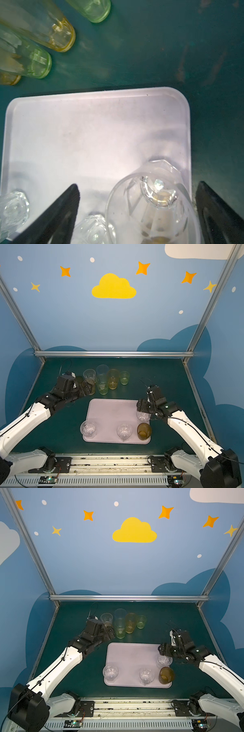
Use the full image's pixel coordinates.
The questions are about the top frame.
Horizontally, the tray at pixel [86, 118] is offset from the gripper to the left.
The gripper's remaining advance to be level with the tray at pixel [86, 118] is 160 millimeters.
